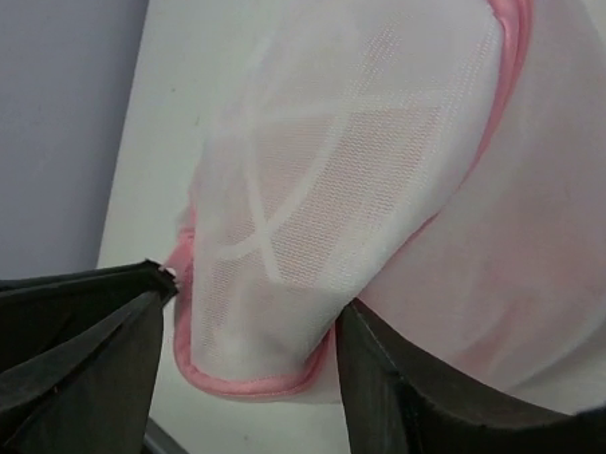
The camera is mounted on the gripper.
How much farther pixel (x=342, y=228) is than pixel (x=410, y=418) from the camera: 2.8 in.
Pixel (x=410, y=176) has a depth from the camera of 5.4 in.
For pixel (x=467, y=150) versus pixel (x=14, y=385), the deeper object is pixel (x=467, y=150).
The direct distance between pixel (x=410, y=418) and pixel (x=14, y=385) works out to 2.4 in.
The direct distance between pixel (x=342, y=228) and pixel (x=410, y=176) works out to 0.9 in.
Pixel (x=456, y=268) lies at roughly 6.6 in from the camera.
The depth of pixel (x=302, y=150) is 6.1 in.
